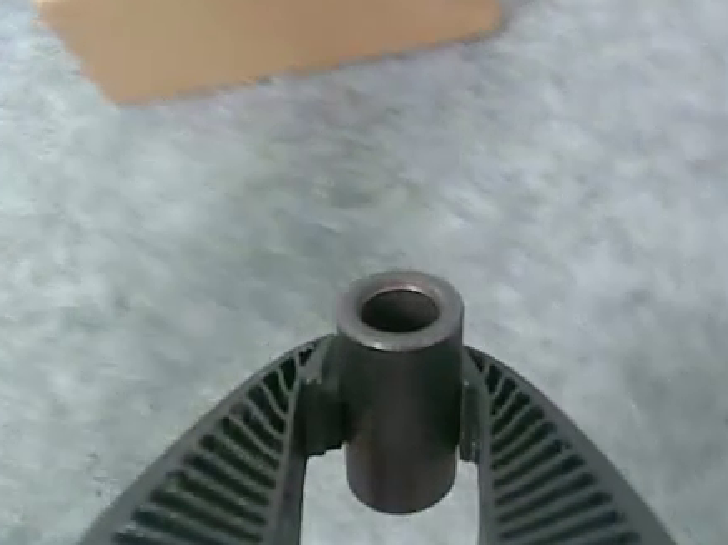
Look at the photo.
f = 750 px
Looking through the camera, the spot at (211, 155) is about 341mm away.
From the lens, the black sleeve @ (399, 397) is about 117mm away.
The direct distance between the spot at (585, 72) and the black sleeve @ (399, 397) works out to 256mm.
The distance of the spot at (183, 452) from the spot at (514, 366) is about 190mm.
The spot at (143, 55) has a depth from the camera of 335mm.
